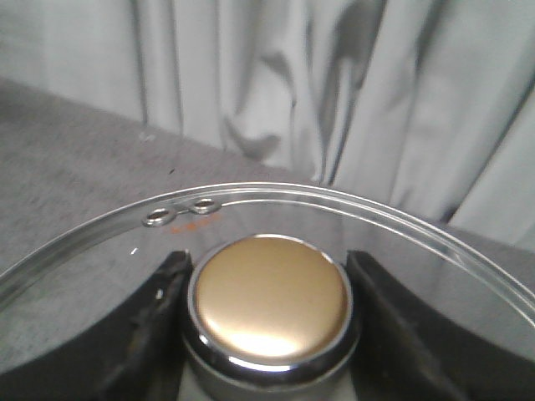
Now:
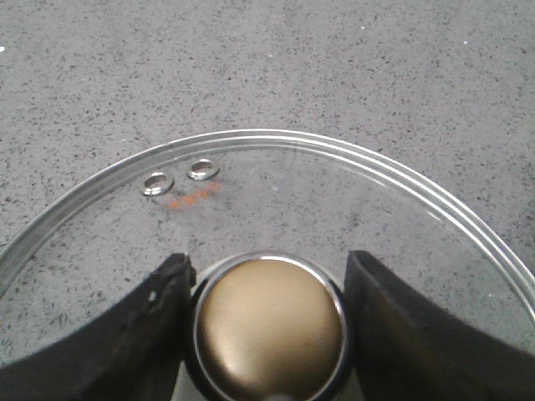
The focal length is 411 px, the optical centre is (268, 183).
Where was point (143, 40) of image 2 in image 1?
hidden
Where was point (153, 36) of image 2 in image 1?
hidden
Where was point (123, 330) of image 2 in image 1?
on the gripper
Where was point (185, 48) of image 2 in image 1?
hidden
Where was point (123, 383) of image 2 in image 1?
on the gripper
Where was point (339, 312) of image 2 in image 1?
moved
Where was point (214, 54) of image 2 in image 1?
hidden
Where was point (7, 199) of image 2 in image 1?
out of view
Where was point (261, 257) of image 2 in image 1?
moved
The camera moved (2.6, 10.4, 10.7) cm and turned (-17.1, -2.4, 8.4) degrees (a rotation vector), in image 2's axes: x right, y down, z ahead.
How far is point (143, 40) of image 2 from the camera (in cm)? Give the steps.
Same point in image 1: hidden, so can't triangulate
Depth ~ 29.3 cm
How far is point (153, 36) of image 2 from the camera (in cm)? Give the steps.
Same point in image 1: hidden, so can't triangulate
Depth ~ 29.6 cm
